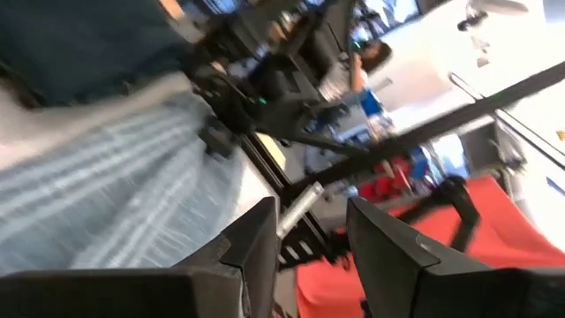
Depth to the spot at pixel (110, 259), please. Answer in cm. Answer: Approximately 25.9 cm
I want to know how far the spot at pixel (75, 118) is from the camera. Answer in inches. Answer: Approximately 11.9 in
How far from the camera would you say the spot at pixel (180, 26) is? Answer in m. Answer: Approximately 0.568 m
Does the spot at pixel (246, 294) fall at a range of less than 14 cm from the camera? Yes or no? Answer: Yes
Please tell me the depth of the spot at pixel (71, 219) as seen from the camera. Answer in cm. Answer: Approximately 25.2 cm
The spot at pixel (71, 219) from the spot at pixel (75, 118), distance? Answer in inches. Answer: Approximately 4.5 in
